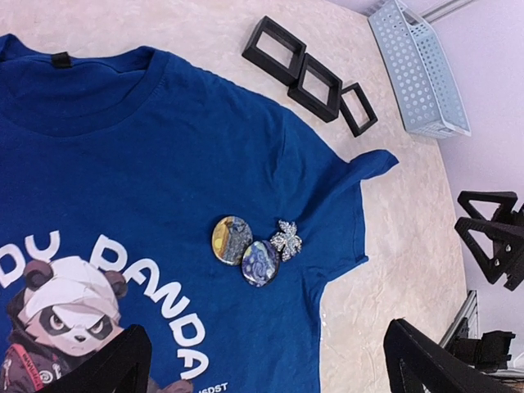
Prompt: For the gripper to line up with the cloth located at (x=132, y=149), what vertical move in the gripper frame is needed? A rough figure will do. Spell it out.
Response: up by three centimetres

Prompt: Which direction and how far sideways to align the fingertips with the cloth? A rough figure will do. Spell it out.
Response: left by eleven centimetres

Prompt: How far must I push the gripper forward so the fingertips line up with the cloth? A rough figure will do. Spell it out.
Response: fifteen centimetres

